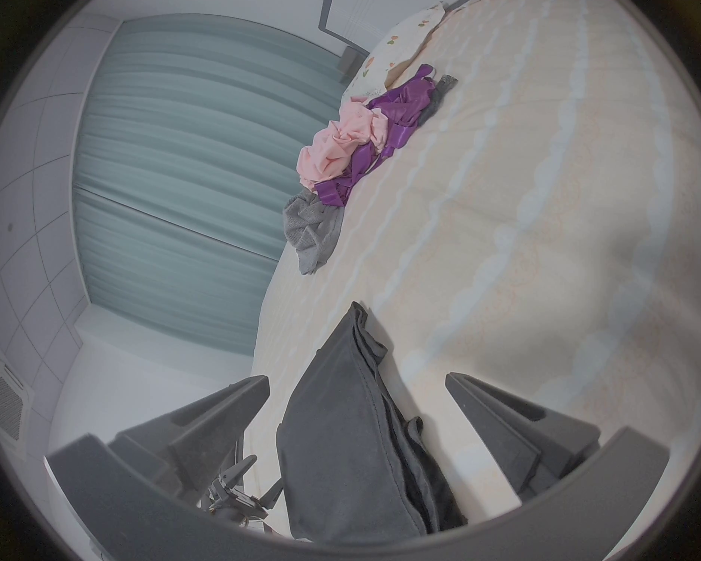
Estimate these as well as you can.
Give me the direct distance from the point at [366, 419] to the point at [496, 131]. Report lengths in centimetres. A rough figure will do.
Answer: approximately 27 centimeters
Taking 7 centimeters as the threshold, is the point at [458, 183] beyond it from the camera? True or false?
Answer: true
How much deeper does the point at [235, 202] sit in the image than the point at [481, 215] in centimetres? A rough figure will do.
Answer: approximately 122 centimeters
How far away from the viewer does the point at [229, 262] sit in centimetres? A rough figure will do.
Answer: approximately 161 centimeters
